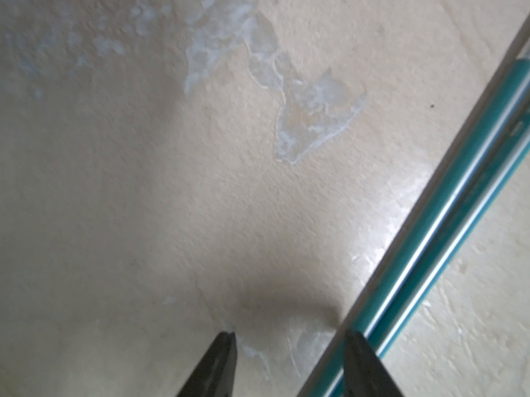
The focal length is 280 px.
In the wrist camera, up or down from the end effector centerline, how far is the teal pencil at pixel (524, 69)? 8.1 centimetres up relative to the gripper axis.
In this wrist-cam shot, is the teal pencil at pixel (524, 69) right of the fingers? Yes.
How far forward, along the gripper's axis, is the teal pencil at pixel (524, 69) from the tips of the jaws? 2.5 centimetres in the pointing direction.
